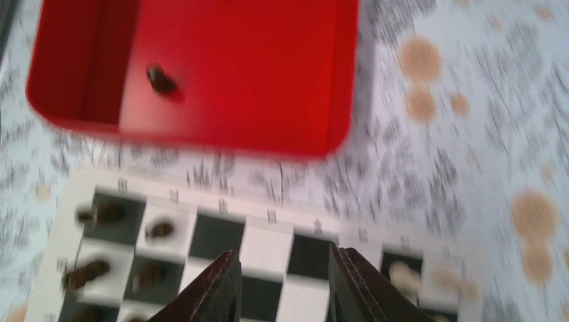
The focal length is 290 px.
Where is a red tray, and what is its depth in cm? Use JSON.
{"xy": [255, 56], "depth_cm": 23.0}
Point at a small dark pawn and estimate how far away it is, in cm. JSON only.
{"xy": [162, 84], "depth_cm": 20.6}
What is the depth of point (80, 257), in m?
0.201
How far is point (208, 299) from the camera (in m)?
0.063
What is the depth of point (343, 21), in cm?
22.5
